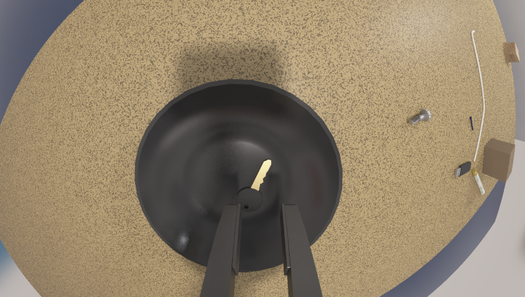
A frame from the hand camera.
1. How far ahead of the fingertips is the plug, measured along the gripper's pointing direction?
60 millimeters
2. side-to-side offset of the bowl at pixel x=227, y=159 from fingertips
27 millimeters to the left
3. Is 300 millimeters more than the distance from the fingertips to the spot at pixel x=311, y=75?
Yes
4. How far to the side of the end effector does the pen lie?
412 millimeters to the right
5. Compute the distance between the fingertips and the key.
47 millimeters
